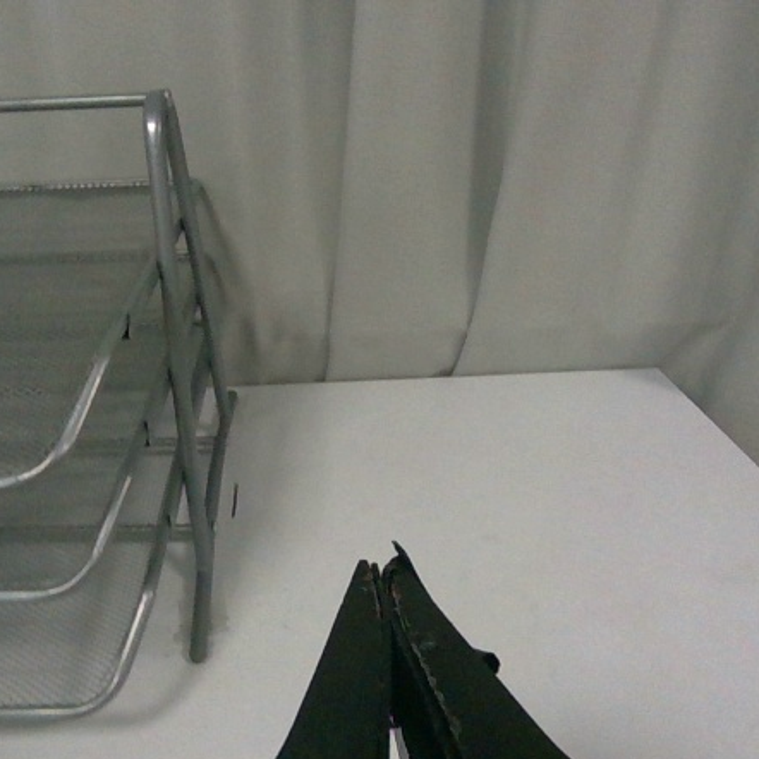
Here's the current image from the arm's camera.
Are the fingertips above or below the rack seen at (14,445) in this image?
In the image, the fingertips are below the rack seen at (14,445).
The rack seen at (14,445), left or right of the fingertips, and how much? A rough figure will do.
12 cm to the left.
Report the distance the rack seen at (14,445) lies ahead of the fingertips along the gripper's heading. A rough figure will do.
That'd be 16 cm.
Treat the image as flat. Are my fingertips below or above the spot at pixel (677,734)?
The fingertips appear above the spot at pixel (677,734) in the image.
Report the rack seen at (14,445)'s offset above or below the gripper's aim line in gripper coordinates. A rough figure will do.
Go 8 cm down.
